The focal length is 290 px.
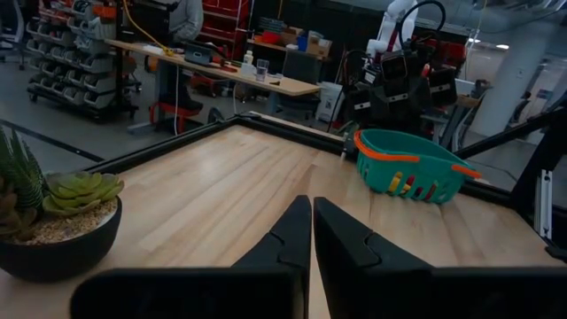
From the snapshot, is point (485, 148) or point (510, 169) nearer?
point (485, 148)

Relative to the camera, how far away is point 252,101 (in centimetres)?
391.3

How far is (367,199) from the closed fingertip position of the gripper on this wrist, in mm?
463

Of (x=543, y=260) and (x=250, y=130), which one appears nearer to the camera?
(x=543, y=260)

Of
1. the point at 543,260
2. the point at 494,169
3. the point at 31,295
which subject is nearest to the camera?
the point at 31,295

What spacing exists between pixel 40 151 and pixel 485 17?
247.25 inches

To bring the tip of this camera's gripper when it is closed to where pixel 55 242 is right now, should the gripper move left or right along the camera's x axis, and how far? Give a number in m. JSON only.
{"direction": "left", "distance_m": 0.193}

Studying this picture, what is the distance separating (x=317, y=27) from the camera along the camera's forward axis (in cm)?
475.4

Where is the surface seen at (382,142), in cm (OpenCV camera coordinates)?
(23.2, -4.8, 68.8)

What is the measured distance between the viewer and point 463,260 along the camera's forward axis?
427 mm

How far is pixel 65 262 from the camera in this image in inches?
9.35

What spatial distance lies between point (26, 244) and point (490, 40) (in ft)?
20.787

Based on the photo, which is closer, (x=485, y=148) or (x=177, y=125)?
(x=485, y=148)

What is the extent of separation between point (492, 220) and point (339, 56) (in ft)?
15.137

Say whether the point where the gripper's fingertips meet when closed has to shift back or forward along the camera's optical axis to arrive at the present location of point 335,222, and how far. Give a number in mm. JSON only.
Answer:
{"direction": "back", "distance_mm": 28}

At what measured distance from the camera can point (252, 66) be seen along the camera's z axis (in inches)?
85.54

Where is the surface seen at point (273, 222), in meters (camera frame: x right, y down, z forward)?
(-0.018, 0.087, 0.413)

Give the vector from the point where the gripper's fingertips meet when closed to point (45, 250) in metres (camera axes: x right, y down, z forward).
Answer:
(-0.198, 0.050, 0.112)

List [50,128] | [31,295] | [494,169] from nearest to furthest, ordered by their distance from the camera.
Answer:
[31,295]
[50,128]
[494,169]

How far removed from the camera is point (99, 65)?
2.638 m

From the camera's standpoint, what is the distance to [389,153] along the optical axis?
0.531 m

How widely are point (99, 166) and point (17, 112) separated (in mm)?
3121

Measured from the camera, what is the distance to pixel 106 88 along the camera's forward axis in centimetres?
275.7

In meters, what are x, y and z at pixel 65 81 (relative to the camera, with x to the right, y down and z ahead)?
(-2.126, -0.784, 2.735)

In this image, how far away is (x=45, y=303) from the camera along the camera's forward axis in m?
0.236

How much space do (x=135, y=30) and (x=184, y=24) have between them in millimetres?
607

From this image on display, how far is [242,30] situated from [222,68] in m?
2.822
